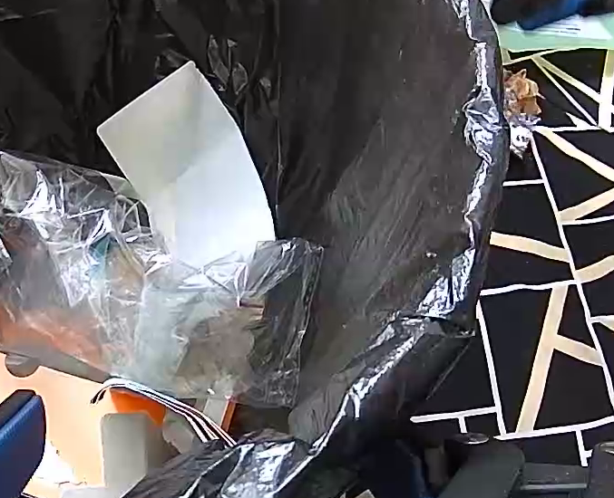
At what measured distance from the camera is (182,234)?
296 mm

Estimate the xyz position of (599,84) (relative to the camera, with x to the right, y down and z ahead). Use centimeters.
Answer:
(22.5, -12.2, 47.4)

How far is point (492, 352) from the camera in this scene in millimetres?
350

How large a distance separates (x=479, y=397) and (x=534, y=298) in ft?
0.232

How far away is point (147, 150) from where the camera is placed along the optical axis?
1.003 ft

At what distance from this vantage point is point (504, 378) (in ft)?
1.114

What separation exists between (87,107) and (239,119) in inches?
2.85

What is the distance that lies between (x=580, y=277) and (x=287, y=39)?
8.98 inches

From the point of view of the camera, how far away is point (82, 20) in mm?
274

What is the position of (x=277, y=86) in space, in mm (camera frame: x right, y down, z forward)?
(-11, -67, 275)

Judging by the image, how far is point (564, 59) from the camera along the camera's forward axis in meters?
0.490

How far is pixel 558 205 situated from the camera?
40.7cm

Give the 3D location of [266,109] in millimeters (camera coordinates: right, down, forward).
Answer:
(-17, -60, 286)

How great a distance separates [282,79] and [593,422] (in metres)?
0.230

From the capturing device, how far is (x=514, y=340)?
0.354 meters

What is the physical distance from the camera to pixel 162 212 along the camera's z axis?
30.1 cm
